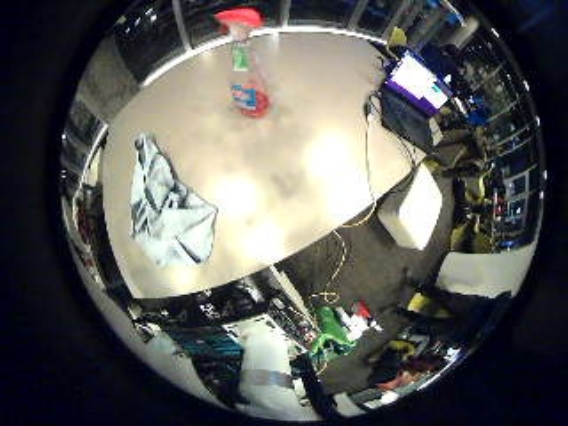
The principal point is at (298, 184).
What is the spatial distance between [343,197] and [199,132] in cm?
45.1

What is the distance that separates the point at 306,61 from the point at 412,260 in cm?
197.3

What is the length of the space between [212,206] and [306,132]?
0.32 m

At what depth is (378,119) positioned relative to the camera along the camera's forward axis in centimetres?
44.2

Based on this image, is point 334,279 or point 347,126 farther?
point 334,279

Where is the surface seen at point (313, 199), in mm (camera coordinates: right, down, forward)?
(27, 55, 329)

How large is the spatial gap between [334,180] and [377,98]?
17.15 inches

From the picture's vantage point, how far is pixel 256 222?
29.5 cm

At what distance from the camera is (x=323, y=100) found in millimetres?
414

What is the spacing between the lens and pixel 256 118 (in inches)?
13.92

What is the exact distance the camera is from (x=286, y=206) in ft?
1.03

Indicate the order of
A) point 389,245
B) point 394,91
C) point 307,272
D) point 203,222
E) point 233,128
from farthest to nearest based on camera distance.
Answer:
point 389,245 → point 307,272 → point 394,91 → point 233,128 → point 203,222

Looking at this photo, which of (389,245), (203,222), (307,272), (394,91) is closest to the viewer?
(203,222)

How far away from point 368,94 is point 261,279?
0.97 metres

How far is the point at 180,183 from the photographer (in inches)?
10.77

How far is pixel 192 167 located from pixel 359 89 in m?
0.66

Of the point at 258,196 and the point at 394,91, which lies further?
the point at 394,91

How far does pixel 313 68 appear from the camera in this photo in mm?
455

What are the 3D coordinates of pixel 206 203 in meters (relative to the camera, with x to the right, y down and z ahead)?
(-0.233, 0.063, 0.279)

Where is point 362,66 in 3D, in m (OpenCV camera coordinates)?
(0.321, -0.589, 0.534)

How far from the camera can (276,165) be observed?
1.095 ft

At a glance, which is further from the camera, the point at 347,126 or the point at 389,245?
the point at 389,245

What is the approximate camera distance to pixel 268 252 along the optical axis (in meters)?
0.28
